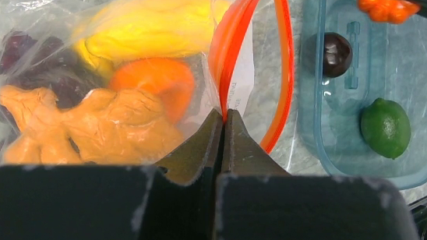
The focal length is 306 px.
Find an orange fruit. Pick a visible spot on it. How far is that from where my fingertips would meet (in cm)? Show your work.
Where the fingertips would meet: at (227, 115), depth: about 14.9 cm
Orange fruit: at (151, 85), depth: about 24.0 cm
Forward = object depth - fingertip depth = 24.0 - 14.9 = 9.1 cm
Right of the fingertips: about -6.3 cm
Down from the fingertips: about -1.3 cm
Straight-line distance = sqrt(forward^2 + right^2 + down^2) = sqrt(9.1^2 + (-6.3)^2 + (-1.3)^2) = 11.1 cm
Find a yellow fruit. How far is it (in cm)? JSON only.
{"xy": [155, 26], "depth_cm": 23.2}
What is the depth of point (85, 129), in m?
0.22
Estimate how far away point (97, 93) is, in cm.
22.4
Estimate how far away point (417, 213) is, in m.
0.51
